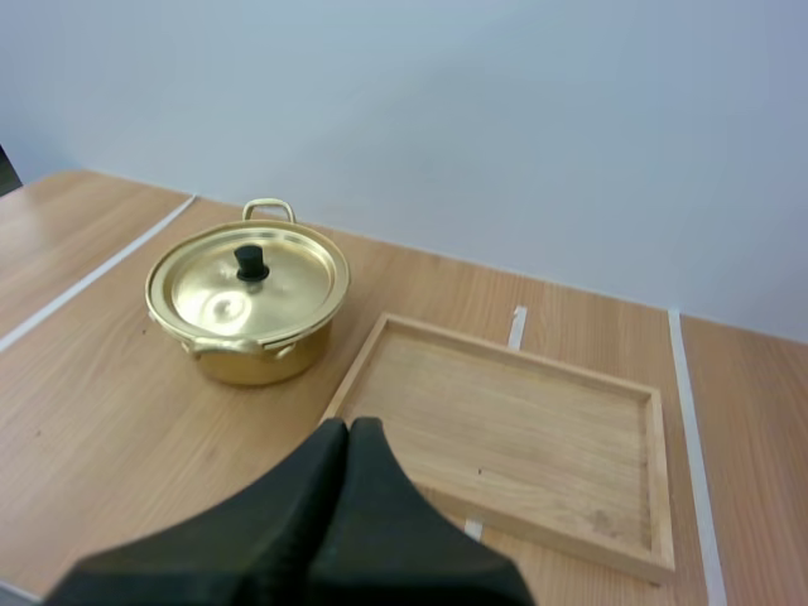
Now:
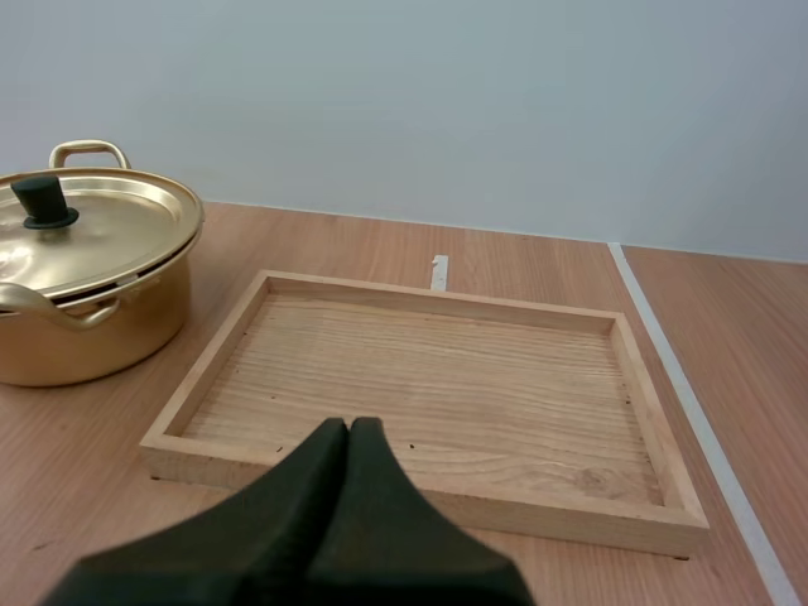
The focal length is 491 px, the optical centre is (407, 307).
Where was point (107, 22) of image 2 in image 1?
[287, 98]
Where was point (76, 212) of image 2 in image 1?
[267, 269]
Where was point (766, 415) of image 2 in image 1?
[759, 493]
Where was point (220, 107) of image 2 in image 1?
[360, 166]
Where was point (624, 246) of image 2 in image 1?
[682, 315]
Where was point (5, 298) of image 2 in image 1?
[241, 348]
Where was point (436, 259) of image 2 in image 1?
[517, 310]
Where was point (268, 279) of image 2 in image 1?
[387, 321]
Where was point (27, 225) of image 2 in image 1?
[238, 276]
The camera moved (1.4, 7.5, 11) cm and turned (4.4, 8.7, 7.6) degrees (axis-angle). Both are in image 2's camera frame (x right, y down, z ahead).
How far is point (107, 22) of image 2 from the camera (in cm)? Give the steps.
Match in image 1: (287, 98)
Lens distortion: small
Corrected for the turn = (287, 98) rotated by (-4.4, -8.7, -7.6) degrees = (184, 154)
Parallax in y = 154 - 22 = 132 px
Pixels from centre = 154 - 307 = -153 px
Depth = (focal length * move down - pixels from centre * move ahead) / parallax = (491 * 7.5 - (-153) * 11) / 132 = (3682.5 - (-1683)) / 132 = 5365.5 / 132 = 40.6 cm
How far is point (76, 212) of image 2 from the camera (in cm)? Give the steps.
Match in image 1: (267, 269)
Lens distortion: small
Corrected for the turn = (267, 269) rotated by (-4.4, -8.7, -7.6) degrees = (181, 331)
Parallax in y = 331 - 212 = 119 px
Pixels from centre = 331 - 307 = 24 px
Depth = (focal length * move down - pixels from centre * move ahead) / parallax = (491 * 7.5 - 24 * 11) / 119 = (3682.5 - 264) / 119 = 3418.5 / 119 = 28.7 cm
